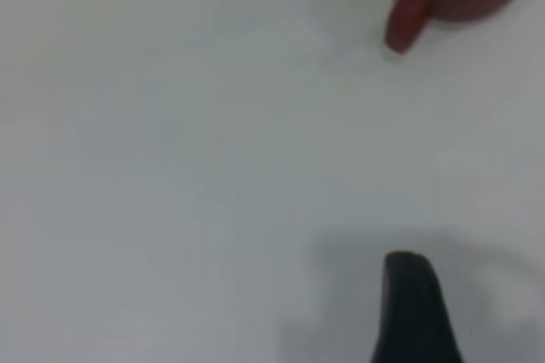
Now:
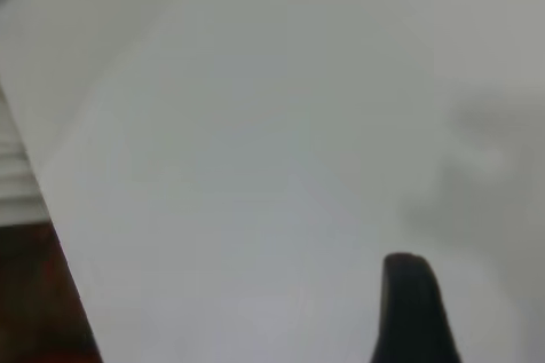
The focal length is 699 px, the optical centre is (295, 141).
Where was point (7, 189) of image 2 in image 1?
out of view
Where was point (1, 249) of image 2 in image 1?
out of view
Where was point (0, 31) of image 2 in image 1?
out of view
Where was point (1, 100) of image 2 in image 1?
out of view
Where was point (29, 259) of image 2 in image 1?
out of view
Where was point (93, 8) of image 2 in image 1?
out of view
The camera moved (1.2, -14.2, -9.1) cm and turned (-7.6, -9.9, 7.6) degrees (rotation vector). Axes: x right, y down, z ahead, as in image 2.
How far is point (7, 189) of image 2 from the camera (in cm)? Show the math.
In image 1: out of view, so can't triangulate
Estimated depth ~ 68.3 cm
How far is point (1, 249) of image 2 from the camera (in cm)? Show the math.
In image 1: out of view, so can't triangulate
Estimated depth ~ 181.8 cm
